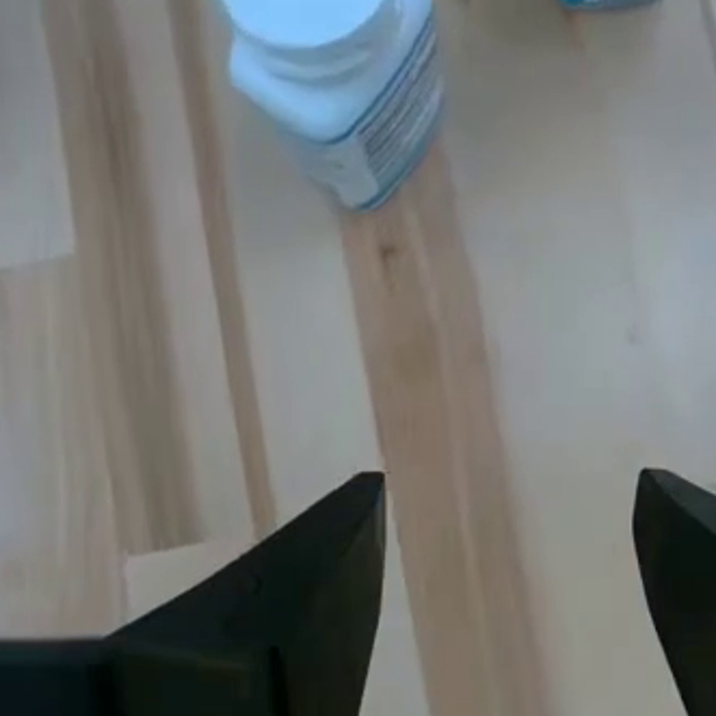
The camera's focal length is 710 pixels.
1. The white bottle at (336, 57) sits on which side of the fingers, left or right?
left
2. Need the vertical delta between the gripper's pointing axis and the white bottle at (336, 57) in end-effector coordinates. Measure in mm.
up 68
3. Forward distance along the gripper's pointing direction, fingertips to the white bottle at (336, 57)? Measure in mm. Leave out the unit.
66
